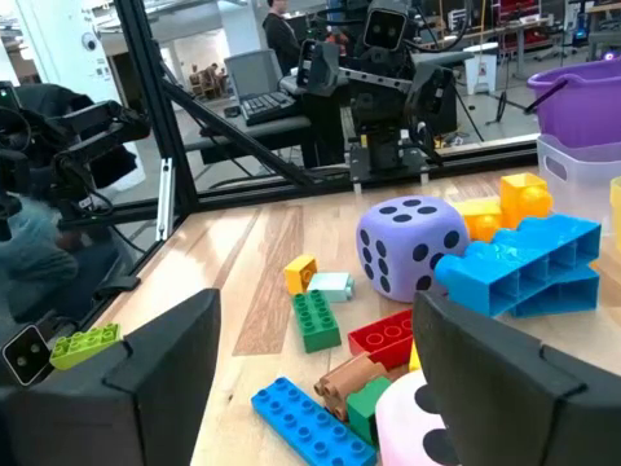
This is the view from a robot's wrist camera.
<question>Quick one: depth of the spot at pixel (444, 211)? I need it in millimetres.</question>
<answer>Approximately 385 millimetres</answer>
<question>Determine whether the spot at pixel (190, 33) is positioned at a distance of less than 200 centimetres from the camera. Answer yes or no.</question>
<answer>No</answer>
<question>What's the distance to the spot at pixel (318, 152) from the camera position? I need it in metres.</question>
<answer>Approximately 1.14 metres</answer>
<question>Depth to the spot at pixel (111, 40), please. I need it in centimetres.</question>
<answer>Approximately 391 centimetres</answer>
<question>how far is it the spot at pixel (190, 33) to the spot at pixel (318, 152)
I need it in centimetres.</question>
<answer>Approximately 371 centimetres</answer>
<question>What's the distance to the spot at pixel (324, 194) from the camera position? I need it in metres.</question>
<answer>Approximately 0.73 metres</answer>
